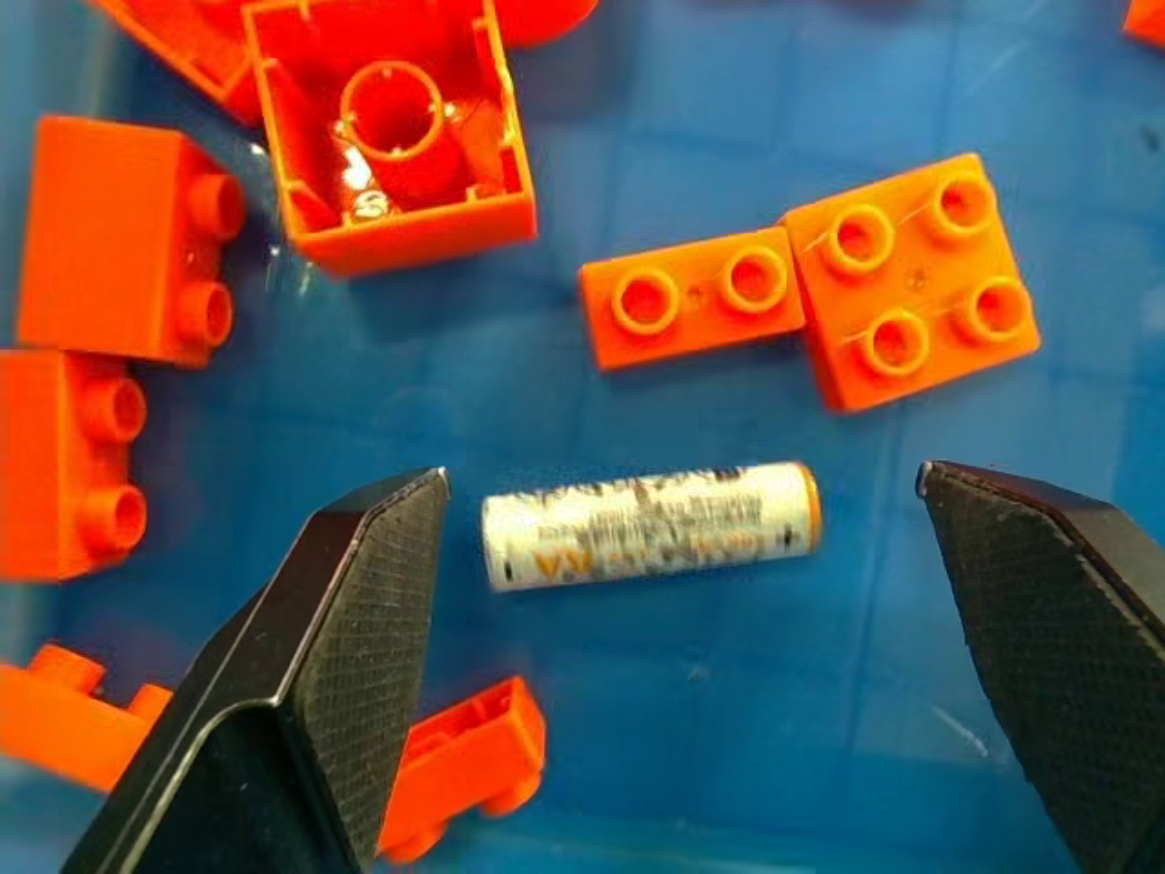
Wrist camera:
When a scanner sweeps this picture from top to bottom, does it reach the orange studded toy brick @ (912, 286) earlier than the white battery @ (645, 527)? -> Yes
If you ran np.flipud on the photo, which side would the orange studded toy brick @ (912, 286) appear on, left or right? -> Right
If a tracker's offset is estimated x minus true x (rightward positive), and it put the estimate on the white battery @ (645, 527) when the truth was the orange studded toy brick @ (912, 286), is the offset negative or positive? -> Negative
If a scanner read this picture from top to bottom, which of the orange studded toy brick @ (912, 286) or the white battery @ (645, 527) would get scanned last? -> The white battery
